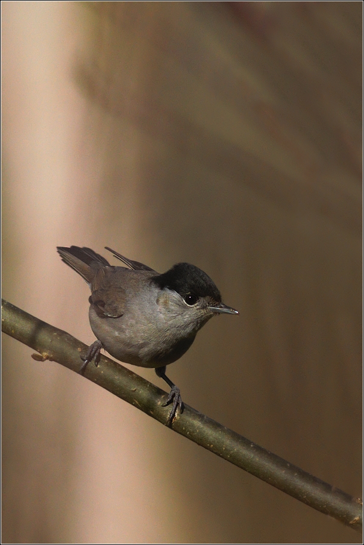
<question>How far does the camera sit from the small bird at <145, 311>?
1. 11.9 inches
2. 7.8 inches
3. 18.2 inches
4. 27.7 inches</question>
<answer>1.</answer>
